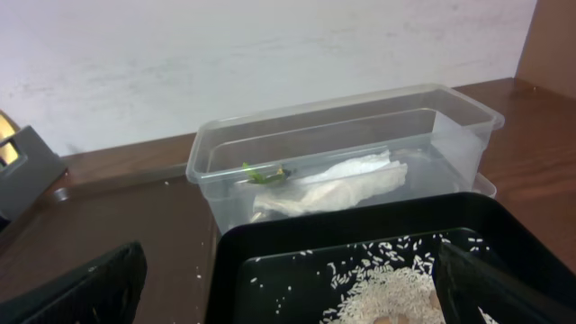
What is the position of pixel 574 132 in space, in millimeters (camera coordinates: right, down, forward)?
(425, -41, 426)

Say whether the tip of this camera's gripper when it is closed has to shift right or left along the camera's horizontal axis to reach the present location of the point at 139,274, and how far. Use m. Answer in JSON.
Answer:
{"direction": "left", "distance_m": 0.047}

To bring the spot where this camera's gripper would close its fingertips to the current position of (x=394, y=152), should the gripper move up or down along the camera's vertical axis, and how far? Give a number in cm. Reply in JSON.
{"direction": "up", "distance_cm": 4.2}

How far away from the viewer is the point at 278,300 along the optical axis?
0.263 metres

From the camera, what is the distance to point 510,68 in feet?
2.061

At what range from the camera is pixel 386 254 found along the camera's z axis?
0.288 meters

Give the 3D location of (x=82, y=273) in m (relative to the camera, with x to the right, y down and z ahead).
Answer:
(-0.052, 0.029, 0.074)

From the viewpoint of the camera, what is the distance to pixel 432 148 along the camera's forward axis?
0.285 meters

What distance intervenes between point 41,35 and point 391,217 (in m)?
0.629

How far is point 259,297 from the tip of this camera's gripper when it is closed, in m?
0.198

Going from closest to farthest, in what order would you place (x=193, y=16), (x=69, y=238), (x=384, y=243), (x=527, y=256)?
(x=527, y=256), (x=384, y=243), (x=69, y=238), (x=193, y=16)

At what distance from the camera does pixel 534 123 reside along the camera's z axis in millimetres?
462

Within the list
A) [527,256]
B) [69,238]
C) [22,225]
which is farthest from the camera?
[22,225]

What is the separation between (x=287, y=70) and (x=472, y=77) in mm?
404

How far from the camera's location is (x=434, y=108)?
0.387 meters

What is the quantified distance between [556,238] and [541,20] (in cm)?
50.1

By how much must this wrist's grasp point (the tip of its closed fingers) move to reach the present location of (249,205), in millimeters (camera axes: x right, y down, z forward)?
(-36, 11, 200)

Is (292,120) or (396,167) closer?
(396,167)

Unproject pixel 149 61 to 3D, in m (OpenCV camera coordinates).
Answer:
(-0.251, -0.183, 0.538)

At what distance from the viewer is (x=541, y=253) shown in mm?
225

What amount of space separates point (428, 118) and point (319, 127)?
150mm

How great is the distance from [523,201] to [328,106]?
0.820 ft

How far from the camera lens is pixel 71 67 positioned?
20.80 inches

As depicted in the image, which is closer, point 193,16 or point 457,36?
point 193,16

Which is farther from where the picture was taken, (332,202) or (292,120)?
(292,120)

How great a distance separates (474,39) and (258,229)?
0.591 m

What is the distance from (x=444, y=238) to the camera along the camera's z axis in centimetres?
29.5
